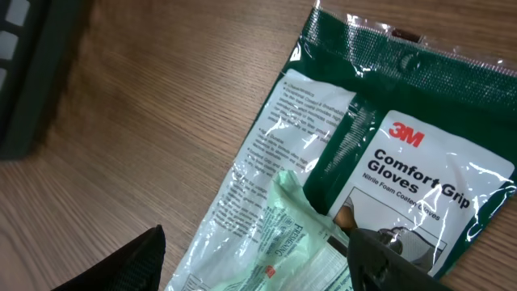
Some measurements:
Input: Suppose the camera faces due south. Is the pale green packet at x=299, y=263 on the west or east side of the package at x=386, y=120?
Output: east
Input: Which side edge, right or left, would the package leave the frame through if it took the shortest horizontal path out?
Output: right
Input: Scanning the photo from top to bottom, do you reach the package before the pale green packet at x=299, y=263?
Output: yes
